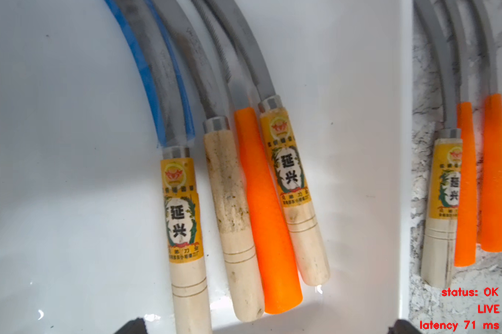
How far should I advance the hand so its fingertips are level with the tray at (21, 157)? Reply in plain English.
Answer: 7.9 centimetres.
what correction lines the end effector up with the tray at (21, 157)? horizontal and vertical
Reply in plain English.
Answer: You'd go 14.5 centimetres left and 3.8 centimetres up.
